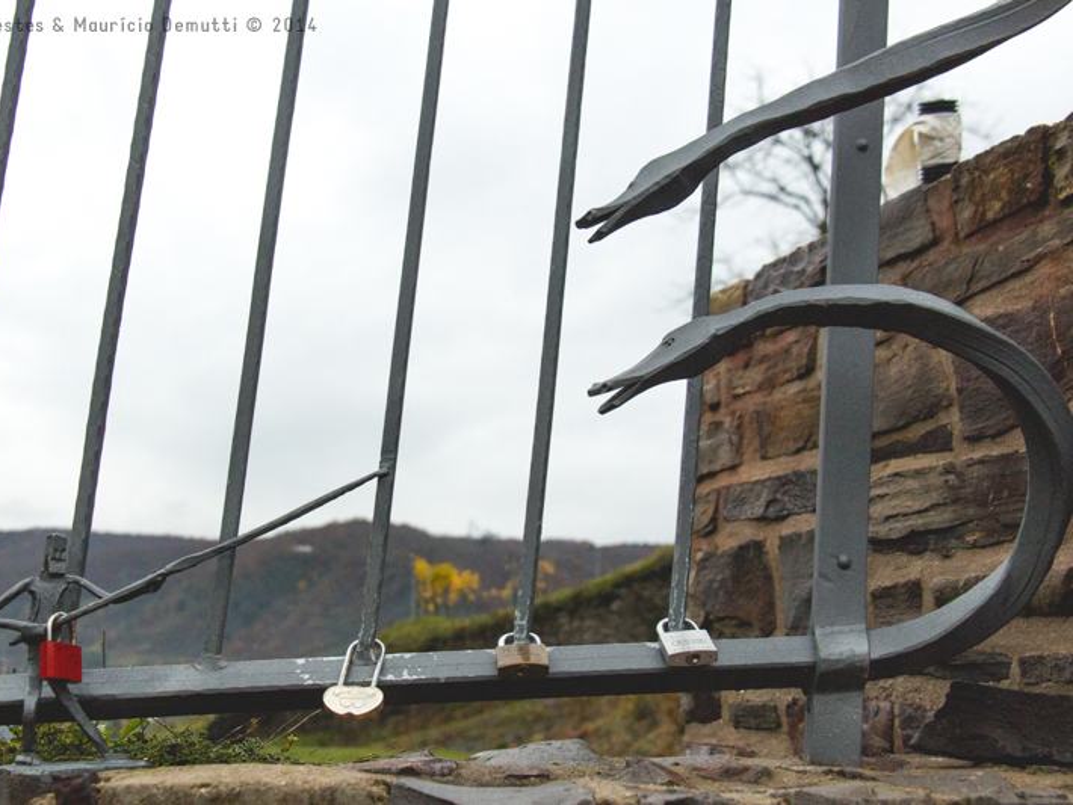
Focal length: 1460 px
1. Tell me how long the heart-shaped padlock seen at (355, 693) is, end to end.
around 8 centimetres
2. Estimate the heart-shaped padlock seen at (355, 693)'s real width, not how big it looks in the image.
About 5 centimetres.
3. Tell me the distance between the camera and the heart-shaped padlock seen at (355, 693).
Roughly 142 centimetres.
